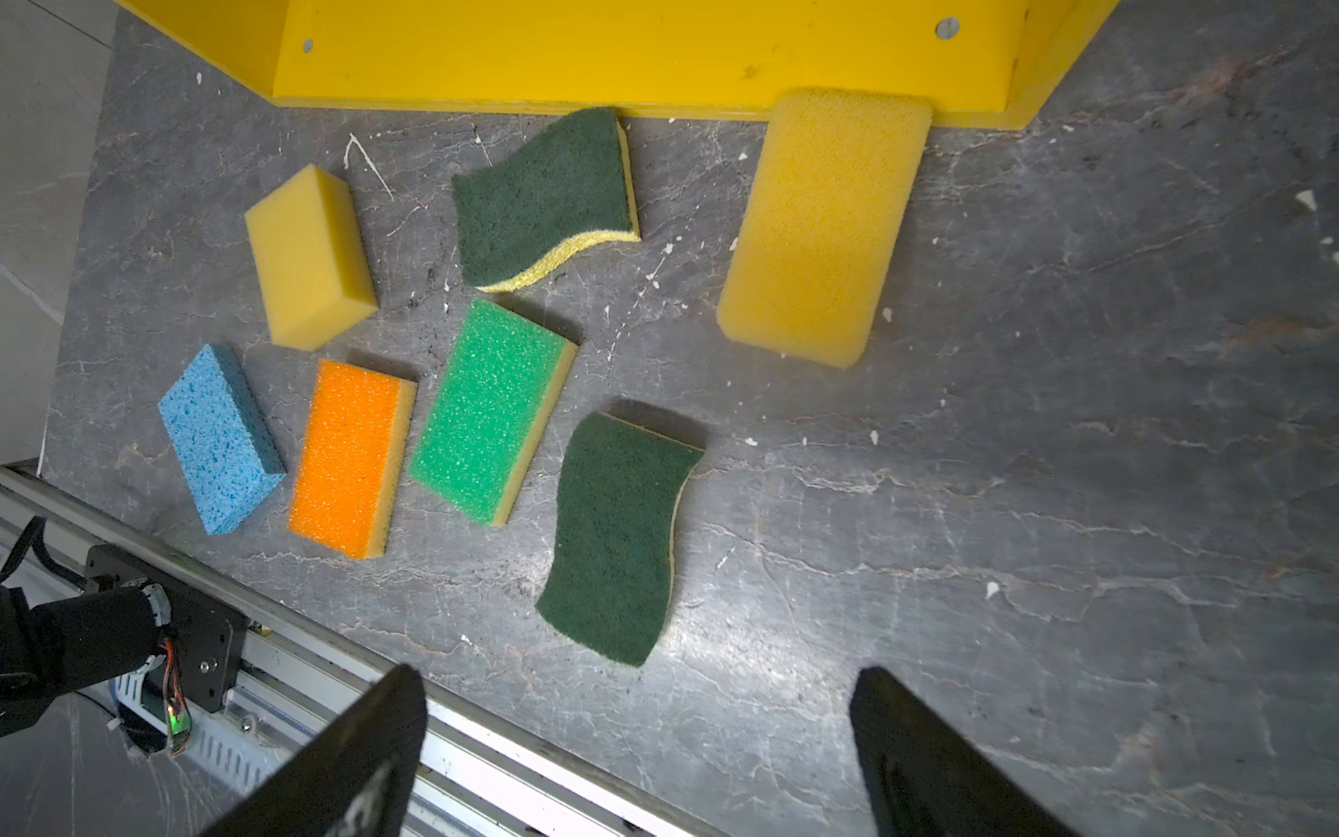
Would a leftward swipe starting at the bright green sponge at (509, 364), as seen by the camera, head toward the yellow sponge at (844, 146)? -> no
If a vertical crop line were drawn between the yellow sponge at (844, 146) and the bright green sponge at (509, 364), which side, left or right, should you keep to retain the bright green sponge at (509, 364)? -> left
